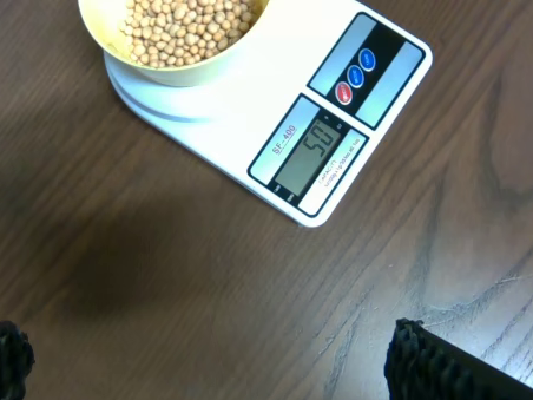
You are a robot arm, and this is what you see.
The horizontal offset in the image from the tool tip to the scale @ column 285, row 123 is 5 cm right.
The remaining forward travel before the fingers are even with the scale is 19 cm.
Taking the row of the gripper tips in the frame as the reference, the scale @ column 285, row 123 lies above it.
